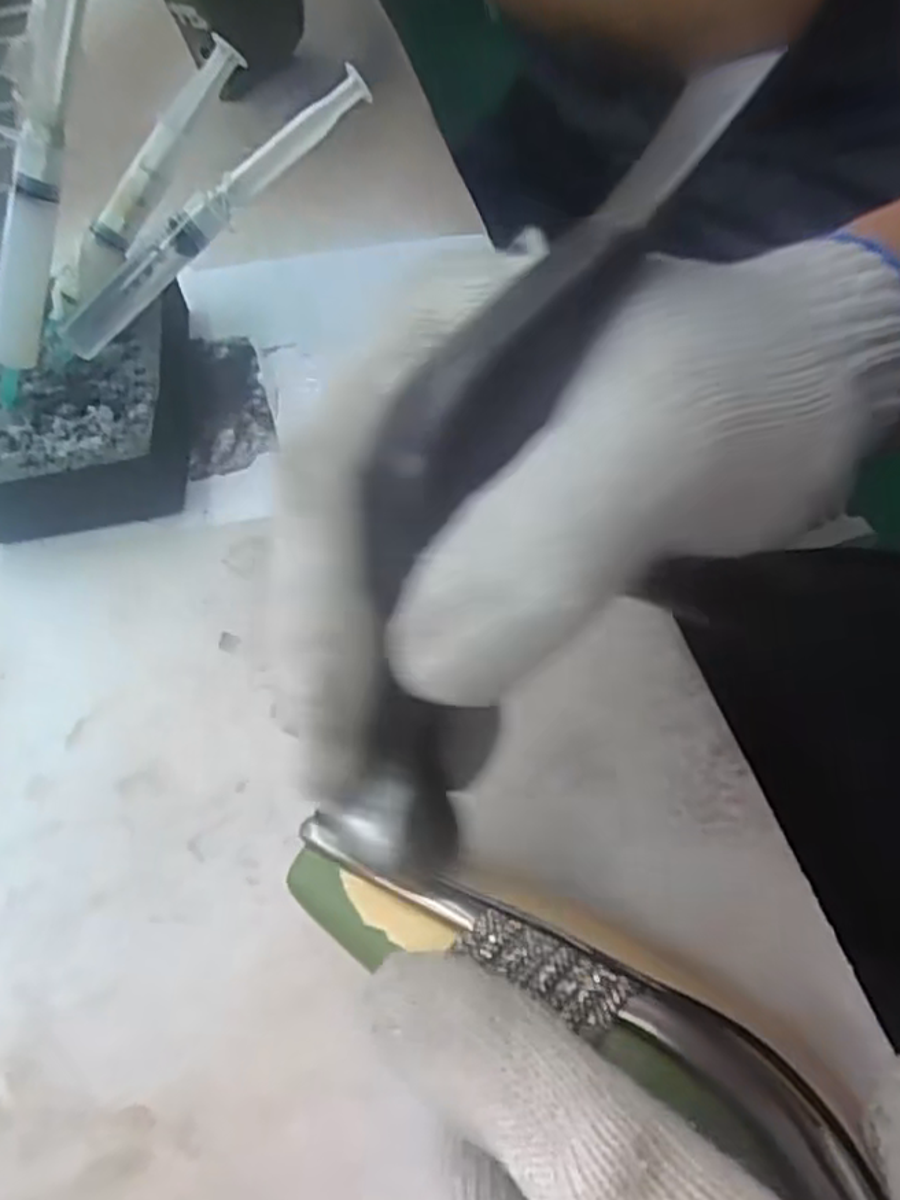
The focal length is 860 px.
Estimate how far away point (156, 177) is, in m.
0.342
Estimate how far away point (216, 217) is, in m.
0.335
